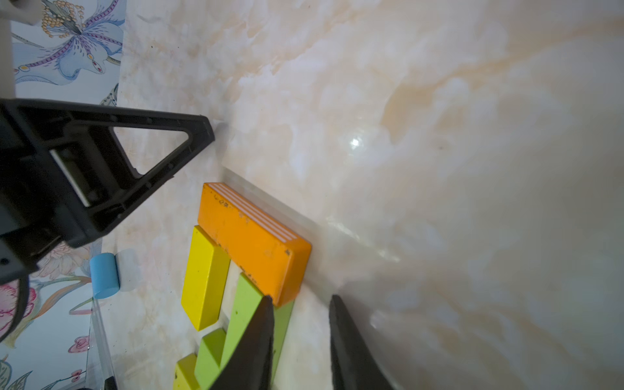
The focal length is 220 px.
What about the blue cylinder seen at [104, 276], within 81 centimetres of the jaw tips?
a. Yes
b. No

a. Yes

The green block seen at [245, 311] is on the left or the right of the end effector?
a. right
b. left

b. left

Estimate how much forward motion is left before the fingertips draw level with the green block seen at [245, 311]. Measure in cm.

1.0 centimetres

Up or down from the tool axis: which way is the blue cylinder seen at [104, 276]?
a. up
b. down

b. down

